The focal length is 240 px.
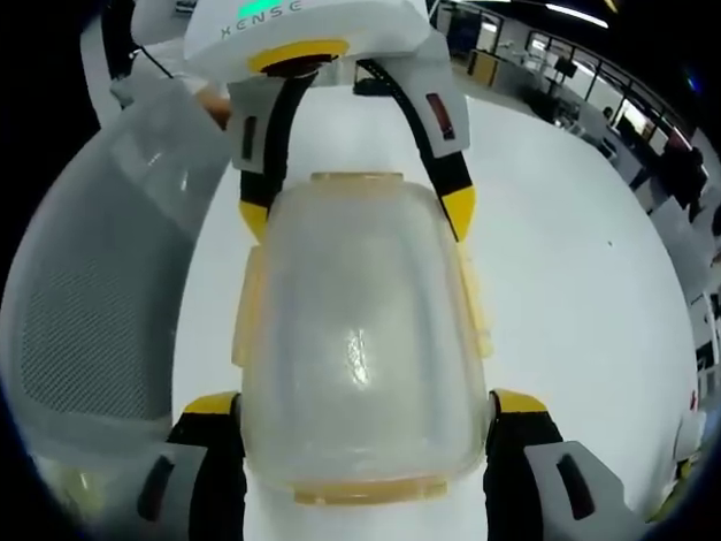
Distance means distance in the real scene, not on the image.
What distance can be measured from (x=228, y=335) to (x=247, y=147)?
0.454 ft

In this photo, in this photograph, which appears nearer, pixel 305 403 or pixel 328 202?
pixel 305 403

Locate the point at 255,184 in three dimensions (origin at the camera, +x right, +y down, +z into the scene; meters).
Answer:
(-0.063, -0.052, 0.131)

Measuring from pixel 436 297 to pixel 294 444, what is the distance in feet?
0.306

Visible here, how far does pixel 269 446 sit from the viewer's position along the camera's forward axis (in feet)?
0.246

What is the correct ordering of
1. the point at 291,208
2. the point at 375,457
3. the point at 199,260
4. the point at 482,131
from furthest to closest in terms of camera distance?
the point at 482,131 → the point at 199,260 → the point at 291,208 → the point at 375,457

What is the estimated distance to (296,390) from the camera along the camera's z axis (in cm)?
9.1

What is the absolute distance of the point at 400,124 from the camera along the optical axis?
0.343 m

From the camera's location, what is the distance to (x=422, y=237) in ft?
0.439

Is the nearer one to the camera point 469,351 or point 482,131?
point 469,351

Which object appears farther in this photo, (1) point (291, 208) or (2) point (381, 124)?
(2) point (381, 124)

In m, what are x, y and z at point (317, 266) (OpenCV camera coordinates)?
(-0.022, -0.002, 0.124)

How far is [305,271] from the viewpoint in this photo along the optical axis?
0.122 metres

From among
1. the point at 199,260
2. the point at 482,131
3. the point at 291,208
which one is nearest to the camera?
the point at 291,208

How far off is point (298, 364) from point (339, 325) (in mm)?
26

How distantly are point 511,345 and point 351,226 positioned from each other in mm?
160

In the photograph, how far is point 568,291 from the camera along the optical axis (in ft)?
0.640

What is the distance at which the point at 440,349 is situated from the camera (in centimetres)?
10.1

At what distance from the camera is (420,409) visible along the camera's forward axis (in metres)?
0.085

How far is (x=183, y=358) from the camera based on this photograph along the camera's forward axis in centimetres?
15.4

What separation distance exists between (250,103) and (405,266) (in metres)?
0.120

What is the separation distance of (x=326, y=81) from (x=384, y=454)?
2172mm

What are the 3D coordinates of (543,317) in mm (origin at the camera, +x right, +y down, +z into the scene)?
(173, 43, 180)
